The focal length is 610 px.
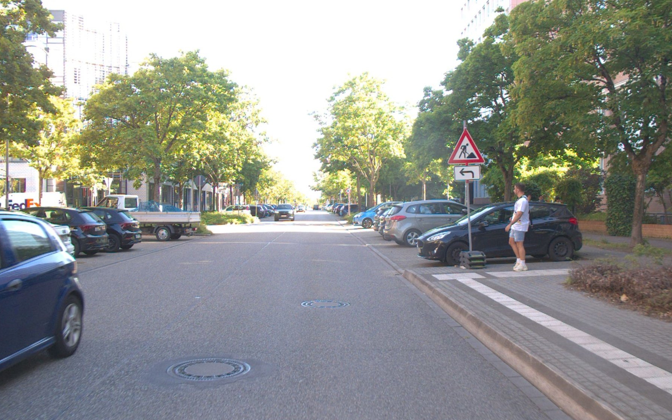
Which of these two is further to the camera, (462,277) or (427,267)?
(427,267)

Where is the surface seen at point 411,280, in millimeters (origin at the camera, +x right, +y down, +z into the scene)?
(1577, 1398, 12677)

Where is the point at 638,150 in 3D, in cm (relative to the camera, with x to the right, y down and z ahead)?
(863, -160, 1730)

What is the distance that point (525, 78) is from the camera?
16358mm

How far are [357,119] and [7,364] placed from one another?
43.1 meters

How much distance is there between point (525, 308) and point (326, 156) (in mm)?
54517

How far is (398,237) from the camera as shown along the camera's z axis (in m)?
21.6

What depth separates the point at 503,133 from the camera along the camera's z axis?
2437 cm

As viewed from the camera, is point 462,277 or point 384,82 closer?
point 462,277

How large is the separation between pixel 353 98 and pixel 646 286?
4344 cm

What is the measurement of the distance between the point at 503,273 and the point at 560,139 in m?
16.4

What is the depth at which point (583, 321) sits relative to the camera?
23.0 feet

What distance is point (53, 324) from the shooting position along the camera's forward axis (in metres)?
5.68

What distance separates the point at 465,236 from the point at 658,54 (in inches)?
236

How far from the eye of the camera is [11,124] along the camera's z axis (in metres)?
19.9

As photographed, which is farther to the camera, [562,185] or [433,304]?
[562,185]

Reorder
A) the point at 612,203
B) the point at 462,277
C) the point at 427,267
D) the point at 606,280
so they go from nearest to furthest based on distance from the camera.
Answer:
the point at 606,280
the point at 462,277
the point at 427,267
the point at 612,203

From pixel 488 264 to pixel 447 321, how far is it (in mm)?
5133

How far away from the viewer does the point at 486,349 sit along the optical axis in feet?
21.8

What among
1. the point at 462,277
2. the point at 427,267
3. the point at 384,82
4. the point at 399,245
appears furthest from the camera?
the point at 384,82

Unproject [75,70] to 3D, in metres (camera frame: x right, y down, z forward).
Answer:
(-25.30, -12.93, 58.57)

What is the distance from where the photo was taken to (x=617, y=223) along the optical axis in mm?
23953

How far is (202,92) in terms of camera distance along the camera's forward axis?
3124cm
